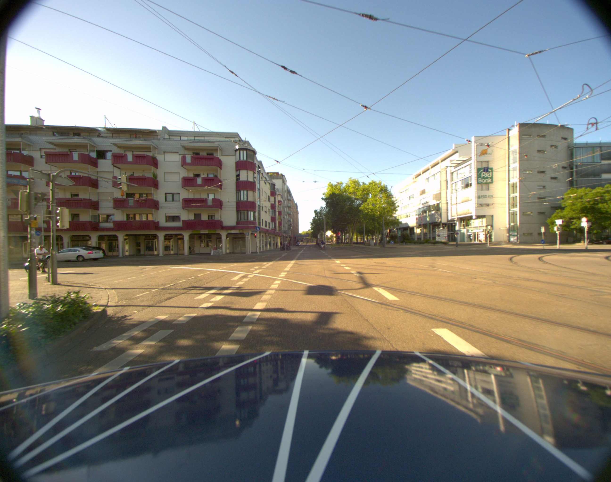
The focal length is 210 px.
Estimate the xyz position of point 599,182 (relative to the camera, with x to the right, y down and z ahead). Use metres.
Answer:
(61.82, -12.85, 45.33)

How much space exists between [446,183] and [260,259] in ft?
218

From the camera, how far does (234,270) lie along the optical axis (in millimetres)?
12582

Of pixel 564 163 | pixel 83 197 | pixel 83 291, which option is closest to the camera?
pixel 83 291

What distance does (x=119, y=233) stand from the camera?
28281mm

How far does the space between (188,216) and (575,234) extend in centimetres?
7509

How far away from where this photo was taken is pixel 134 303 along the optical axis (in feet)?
21.4

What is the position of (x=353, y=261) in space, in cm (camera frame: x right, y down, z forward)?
(399, 154, 1815)

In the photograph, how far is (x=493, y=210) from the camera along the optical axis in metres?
49.8

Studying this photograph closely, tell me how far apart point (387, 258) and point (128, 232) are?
106 ft

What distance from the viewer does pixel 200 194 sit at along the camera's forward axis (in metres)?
29.3

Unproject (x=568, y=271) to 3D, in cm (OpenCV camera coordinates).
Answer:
(1266, 136, 1039)

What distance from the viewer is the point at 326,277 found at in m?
10.7

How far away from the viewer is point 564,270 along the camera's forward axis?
10.8 m

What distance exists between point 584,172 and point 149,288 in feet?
252

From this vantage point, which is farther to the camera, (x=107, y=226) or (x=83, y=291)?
(x=107, y=226)

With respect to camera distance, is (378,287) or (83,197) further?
(83,197)

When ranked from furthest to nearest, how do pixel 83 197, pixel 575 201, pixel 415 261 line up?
pixel 575 201 → pixel 83 197 → pixel 415 261

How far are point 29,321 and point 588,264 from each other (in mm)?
22667

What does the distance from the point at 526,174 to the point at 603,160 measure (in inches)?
687

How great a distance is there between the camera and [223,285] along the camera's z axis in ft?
28.0

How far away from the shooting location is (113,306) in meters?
6.33

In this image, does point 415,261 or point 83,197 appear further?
point 83,197
